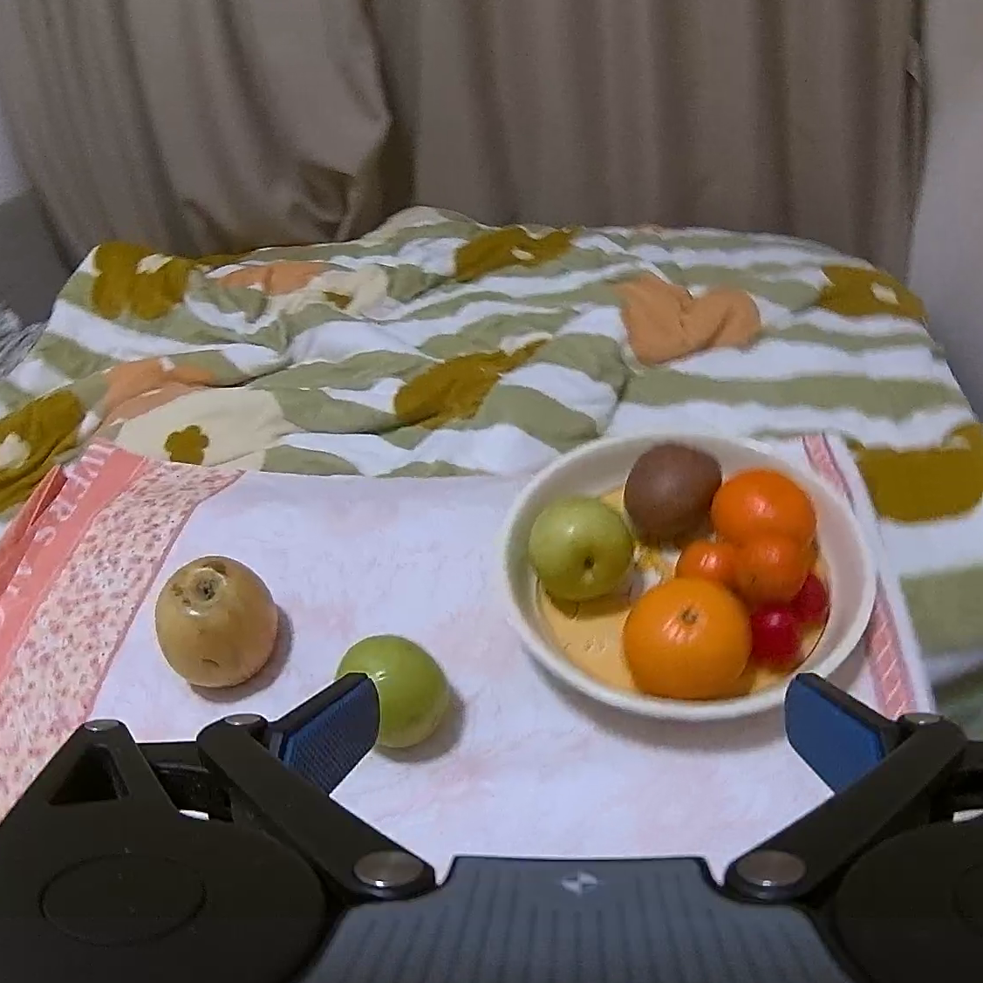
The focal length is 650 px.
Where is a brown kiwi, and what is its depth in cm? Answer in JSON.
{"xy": [672, 483], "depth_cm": 35.9}
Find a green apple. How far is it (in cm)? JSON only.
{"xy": [415, 696], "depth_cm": 27.3}
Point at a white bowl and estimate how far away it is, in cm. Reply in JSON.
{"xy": [599, 467], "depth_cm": 39.5}
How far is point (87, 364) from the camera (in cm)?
91.5
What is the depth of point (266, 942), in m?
0.043
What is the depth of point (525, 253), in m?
1.157
